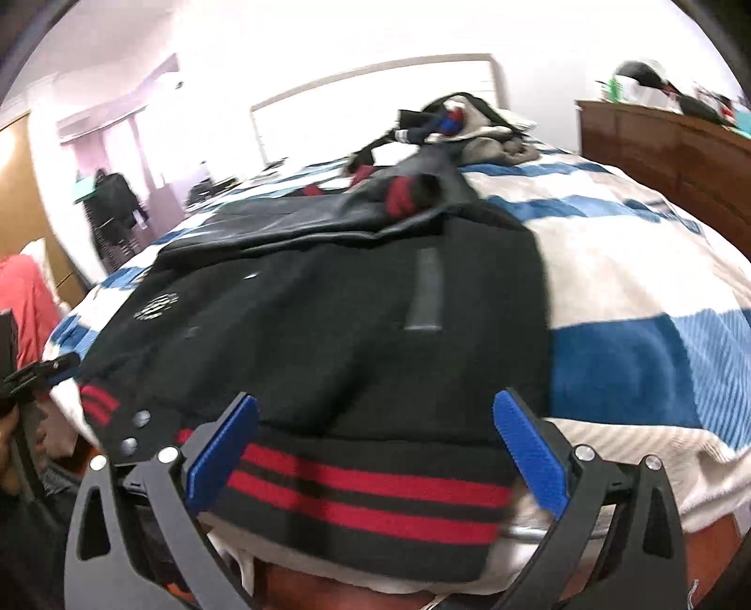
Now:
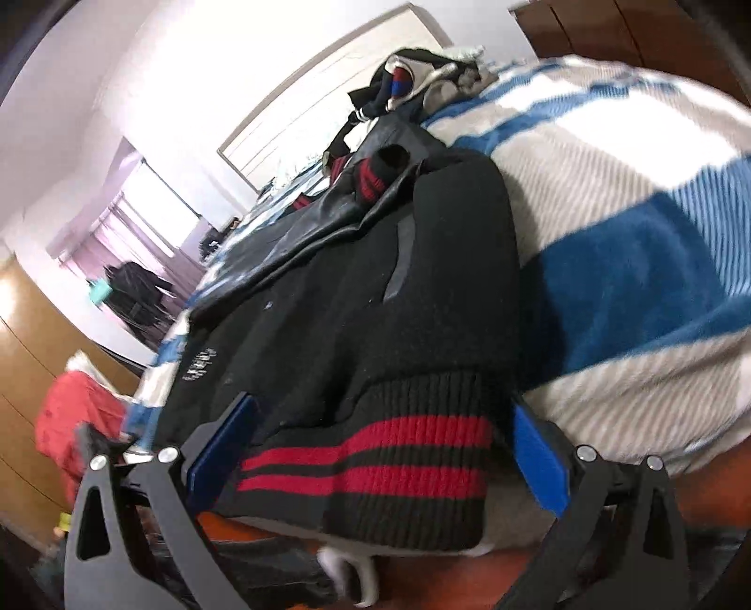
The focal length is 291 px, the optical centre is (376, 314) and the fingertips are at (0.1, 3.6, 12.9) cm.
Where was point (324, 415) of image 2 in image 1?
[316, 423]
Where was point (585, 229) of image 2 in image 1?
[596, 324]
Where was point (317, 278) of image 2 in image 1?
[318, 269]
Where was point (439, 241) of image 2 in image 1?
[478, 296]
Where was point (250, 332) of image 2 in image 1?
[225, 295]
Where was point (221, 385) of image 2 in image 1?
[179, 337]
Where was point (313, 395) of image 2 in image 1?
[305, 399]
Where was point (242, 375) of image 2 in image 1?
[210, 337]
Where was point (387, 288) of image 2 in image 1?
[407, 315]
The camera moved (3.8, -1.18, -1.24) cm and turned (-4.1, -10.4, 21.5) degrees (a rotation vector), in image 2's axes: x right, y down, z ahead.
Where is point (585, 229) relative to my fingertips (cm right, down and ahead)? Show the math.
In image 1: (596, 324)
Lens distortion: too large to triangulate
Depth by eye: about 13.5 cm
Right of the camera: about 12.5 cm
Down from the camera: about -5.1 cm
Offset = (right, down, depth) - fingertips = (12.5, -5.1, 13.5) - (0.1, 3.6, 12.9) = (12.4, -8.7, 0.6) cm
Between the fingers? no
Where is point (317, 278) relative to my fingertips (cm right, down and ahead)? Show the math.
In image 1: (318, 269)
Lens distortion: small
Corrected for the turn = (318, 269) rotated by (4.1, 10.4, -21.5) degrees = (354, 264)
Disparity in x = 354 - 317 = 37 px
Pixels from centre = 354 - 376 = -22 px
Depth = (focal length * move right - pixels from centre * move ahead) / disparity = (291 * 3.8 - (-22) * (-1.24)) / 37 = (1105.8 - 27.28) / 37 = 1078.52 / 37 = 29.1 cm
Right of the camera: about -6.1 cm
Down from the camera: about -3.7 cm
Offset = (right, down, depth) - fingertips = (-6.1, -3.7, 29.1) - (0.1, 3.6, 12.9) = (-6.2, -7.3, 16.2) cm
Between the fingers? no
